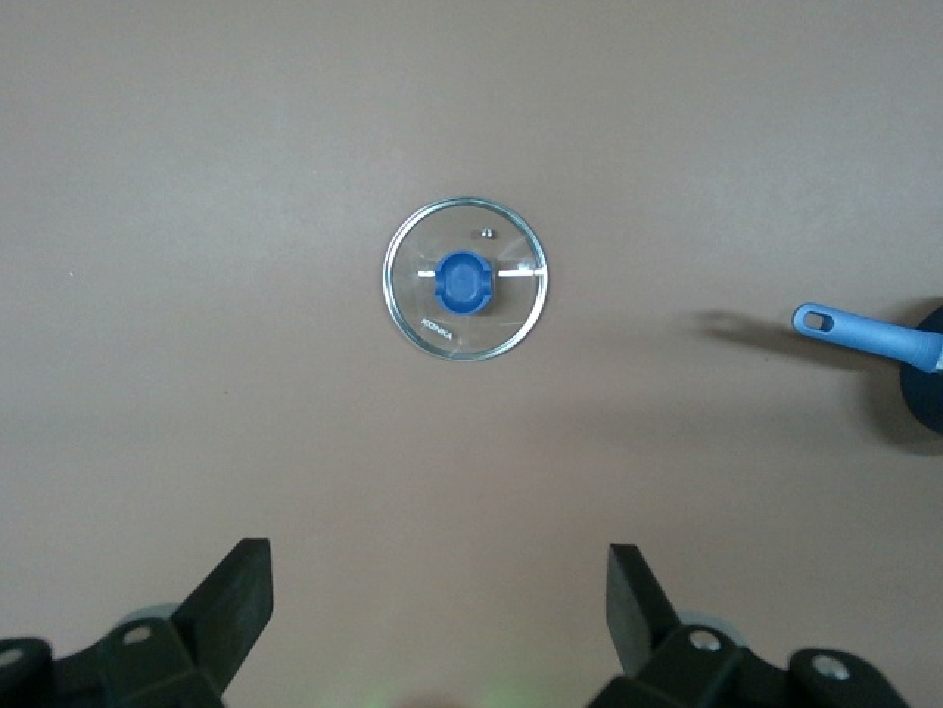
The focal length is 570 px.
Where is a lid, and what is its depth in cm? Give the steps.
Position in the image: (466, 264)
Edges: (383, 278), (545, 278)
Apparent span = 545 - 383 = 162 px
Real span ~ 17.2 cm
Distance from the camera = focal length * real span / apparent span = 570 * 17.2 / 162 = 60.5 cm
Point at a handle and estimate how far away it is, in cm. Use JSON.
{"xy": [915, 347], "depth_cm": 52.7}
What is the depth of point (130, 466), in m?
0.646
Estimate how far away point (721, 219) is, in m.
0.595
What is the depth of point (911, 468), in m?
0.635
